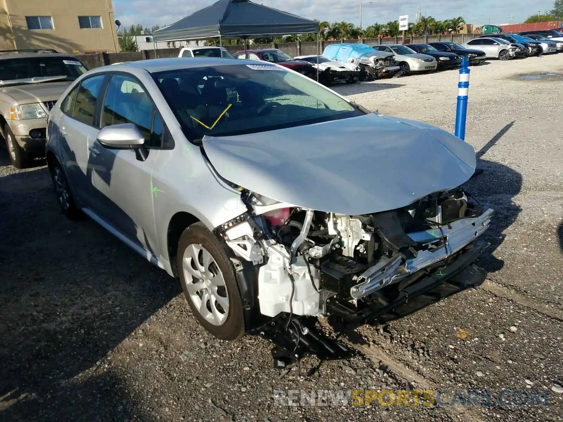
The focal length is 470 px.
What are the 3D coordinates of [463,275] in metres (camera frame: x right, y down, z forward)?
(1.24, 0.44, 3.20)

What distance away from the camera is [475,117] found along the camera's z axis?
9.95 metres

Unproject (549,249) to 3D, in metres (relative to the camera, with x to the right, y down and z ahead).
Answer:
(2.32, 0.33, 4.07)

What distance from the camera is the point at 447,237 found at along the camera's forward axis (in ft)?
9.48

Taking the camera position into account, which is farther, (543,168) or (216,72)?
(543,168)

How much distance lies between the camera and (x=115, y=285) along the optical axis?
12.7ft

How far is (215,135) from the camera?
127 inches

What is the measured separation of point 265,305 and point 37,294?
2207 millimetres

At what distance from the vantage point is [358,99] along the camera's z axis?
13930mm

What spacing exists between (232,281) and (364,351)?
950mm

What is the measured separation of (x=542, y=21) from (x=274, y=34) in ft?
242

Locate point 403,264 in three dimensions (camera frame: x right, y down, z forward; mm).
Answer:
(680, 299, 2621)

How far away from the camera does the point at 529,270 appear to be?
3.75 metres

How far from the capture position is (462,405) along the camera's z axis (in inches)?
96.6

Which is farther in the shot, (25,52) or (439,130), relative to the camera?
(25,52)

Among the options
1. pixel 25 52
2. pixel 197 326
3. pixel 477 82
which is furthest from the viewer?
pixel 477 82

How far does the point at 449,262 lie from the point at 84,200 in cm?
346

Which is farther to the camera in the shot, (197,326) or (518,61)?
(518,61)

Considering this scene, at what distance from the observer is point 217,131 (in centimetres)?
329

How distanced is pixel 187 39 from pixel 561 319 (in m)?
13.5

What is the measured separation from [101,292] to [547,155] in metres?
6.23

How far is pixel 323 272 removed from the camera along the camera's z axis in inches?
99.6

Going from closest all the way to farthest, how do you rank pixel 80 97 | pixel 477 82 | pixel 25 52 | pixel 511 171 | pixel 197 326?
1. pixel 197 326
2. pixel 80 97
3. pixel 511 171
4. pixel 25 52
5. pixel 477 82
